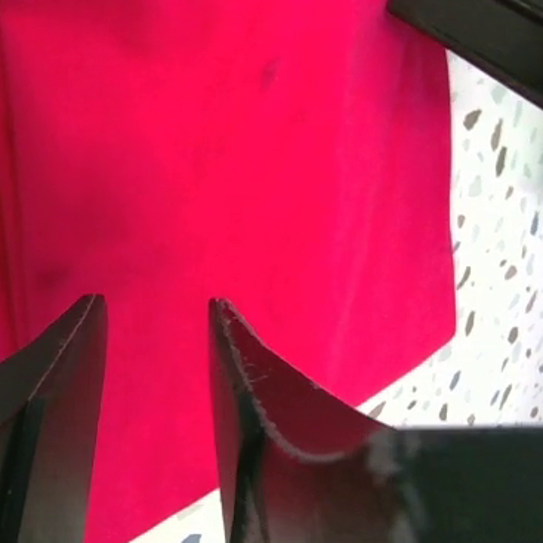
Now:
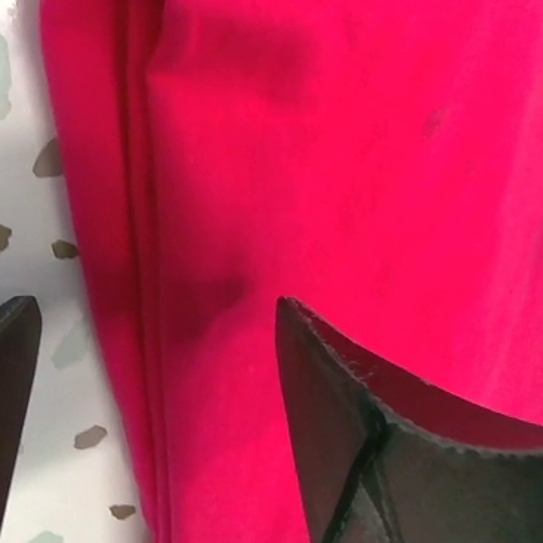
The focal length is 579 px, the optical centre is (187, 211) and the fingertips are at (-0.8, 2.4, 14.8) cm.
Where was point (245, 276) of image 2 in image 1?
[103, 212]
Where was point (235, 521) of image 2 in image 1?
[116, 470]
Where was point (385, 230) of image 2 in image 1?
[233, 174]
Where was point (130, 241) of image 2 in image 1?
out of view
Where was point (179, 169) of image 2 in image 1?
[33, 103]
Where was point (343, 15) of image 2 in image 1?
out of view
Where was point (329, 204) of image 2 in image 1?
[178, 147]
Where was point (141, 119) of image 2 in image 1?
out of view
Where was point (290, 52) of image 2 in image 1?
out of view
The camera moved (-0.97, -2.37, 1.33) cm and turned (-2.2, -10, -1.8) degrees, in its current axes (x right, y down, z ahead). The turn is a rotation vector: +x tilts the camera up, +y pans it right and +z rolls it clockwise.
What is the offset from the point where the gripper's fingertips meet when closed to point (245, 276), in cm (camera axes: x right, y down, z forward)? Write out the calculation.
Same point in image 1: (103, 212)
Lens distortion: small
Without the rotation = (103, 212) rotated by (2.2, 10, 1.8) degrees = (205, 189)
Shift in y = 189 − 276 = -87 px
Pixels from centre = 189 − 211 = -22 px
Depth = (focal length × move down − pixels from centre × move ahead) / shift = (579 × (-2.37) − (-22) × 1.33) / (-87) = (-1372.23 − (-29.26)) / (-87) = -1342.97 / (-87) = 15.4 cm
Right of the camera = (x − centre x) × depth / focal length = (245 − 187) × 15.4 / 579 = 1.5 cm
Down from the camera = (y − centre y) × depth / focal length = (276 − 211) × 15.4 / 579 = 1.7 cm
Offset = (right, down, depth) − fingertips = (1.5, 1.7, 15.4) − (-0.8, 2.4, 14.8) = (2.3, -0.7, 0.6) cm
Between the fingers? maybe
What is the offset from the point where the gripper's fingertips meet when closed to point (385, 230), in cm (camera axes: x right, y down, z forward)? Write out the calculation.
Same point in image 1: (233, 174)
Lens distortion: small
Without the rotation = (233, 174) rotated by (2.2, 10, 1.8) degrees = (339, 153)
Shift in y = 153 − 230 = -77 px
Pixels from centre = 153 − 211 = -58 px
Depth = (focal length × move down − pixels from centre × move ahead) / shift = (579 × (-2.37) − (-58) × 1.33) / (-77) = (-1372.23 − (-77.14)) / (-77) = -1295.09 / (-77) = 16.8 cm
Right of the camera = (x − centre x) × depth / focal length = (385 − 187) × 16.8 / 579 = 5.7 cm
Down from the camera = (y − centre y) × depth / focal length = (230 − 211) × 16.8 / 579 = 0.6 cm
Offset = (right, down, depth) − fingertips = (5.7, 0.6, 16.8) − (-0.8, 2.4, 14.8) = (6.5, -1.8, 2.0) cm
Between the fingers? no
